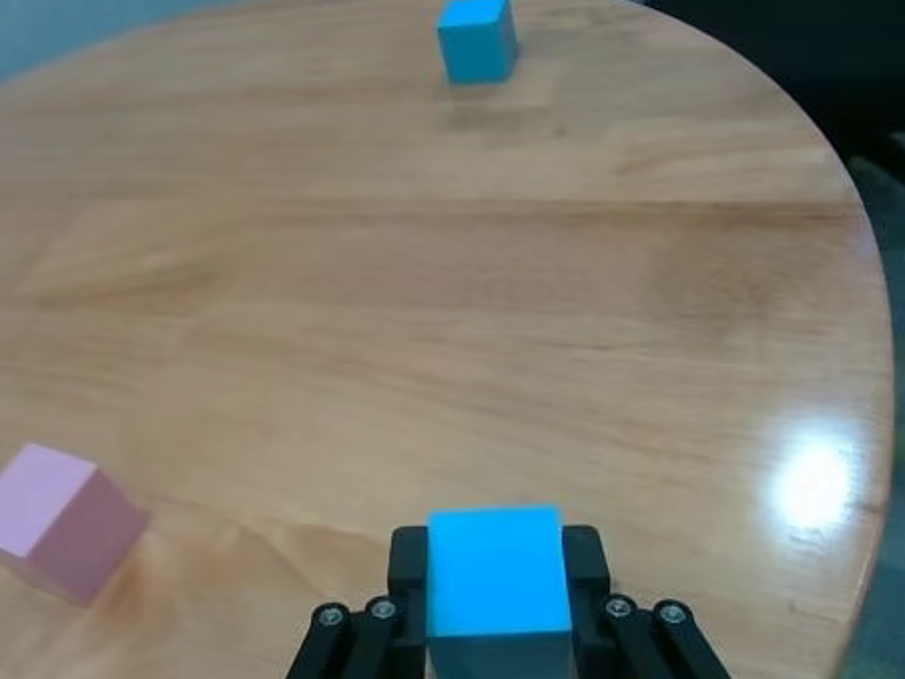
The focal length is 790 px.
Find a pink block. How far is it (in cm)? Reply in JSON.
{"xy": [59, 523], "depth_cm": 21.0}
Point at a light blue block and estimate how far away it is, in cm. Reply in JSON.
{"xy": [478, 31], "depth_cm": 36.3}
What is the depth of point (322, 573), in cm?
21.4
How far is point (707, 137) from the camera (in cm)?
31.1
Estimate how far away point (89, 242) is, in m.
0.362
